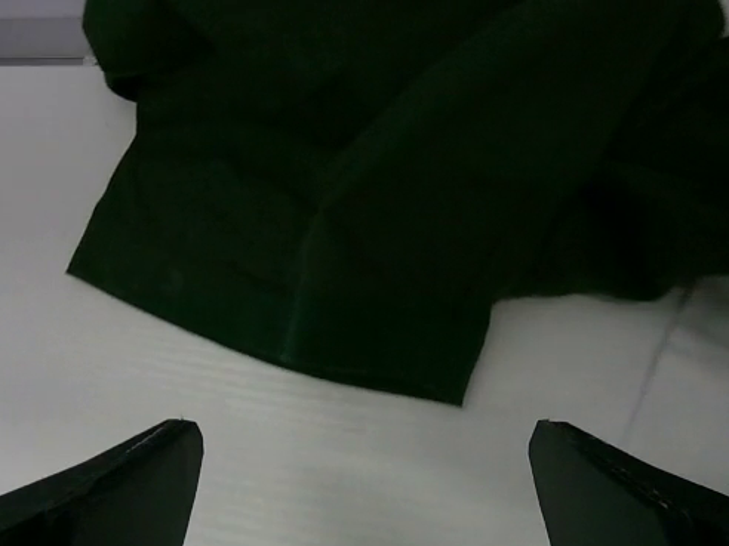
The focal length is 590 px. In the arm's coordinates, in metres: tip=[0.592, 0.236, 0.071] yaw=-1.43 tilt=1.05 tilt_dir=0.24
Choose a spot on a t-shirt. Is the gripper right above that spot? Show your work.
T-shirt: at (340, 191)
Going straight down, the gripper lands at: (396, 442)
Gap right in the picture ≈ -0.014 m
Gap up in the picture ≈ 0.082 m
Picture right, in the arm's axes = (cos(yaw), sin(yaw)) = (cos(-1.43), sin(-1.43)) = (0.140, -0.990)
Picture up, in the arm's axes = (-sin(yaw), cos(yaw)) = (0.990, 0.140)
Move = gap right × picture right + gap up × picture up = -0.014 × (0.140, -0.990) + 0.082 × (0.990, 0.140) = (0.079, 0.025) m
New position = tip + move = (0.592, 0.236) + (0.079, 0.025) = (0.671, 0.261) m
Distance to move = √(0.079² + 0.025²) = 0.083 m
Lined up (within 0.02 m)? 0.083 ≥ 0.02, so no
